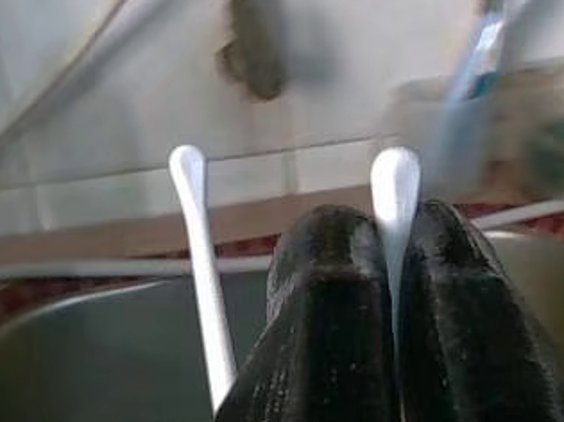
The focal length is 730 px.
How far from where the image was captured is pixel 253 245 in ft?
1.639

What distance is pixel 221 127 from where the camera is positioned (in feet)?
1.758

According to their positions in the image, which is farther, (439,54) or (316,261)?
(439,54)

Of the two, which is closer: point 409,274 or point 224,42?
point 409,274

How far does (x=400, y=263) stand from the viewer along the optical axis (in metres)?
0.088

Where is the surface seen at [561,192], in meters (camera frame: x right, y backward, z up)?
(0.196, -0.493, 0.013)

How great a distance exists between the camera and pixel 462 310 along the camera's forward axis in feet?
0.230

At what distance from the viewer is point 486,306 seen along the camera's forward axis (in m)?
0.071

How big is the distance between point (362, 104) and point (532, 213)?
5.97 inches

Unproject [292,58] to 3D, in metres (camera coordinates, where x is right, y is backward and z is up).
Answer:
(0.008, -0.525, 0.112)

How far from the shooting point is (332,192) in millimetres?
566

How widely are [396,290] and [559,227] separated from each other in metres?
0.436

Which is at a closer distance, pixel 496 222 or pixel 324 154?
pixel 496 222

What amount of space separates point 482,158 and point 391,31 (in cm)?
11.7

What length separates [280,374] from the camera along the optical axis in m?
0.066

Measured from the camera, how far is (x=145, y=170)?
0.537 metres

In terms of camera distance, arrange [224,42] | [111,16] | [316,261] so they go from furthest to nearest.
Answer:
[224,42], [111,16], [316,261]

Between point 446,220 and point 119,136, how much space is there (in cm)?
45.8

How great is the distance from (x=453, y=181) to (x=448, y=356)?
46.9 centimetres

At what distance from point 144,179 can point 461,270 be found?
18.84 inches

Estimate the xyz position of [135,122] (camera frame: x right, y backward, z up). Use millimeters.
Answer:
(-104, -521, 64)

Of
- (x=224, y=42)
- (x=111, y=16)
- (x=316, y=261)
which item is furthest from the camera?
(x=224, y=42)

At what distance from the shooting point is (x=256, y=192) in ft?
1.838
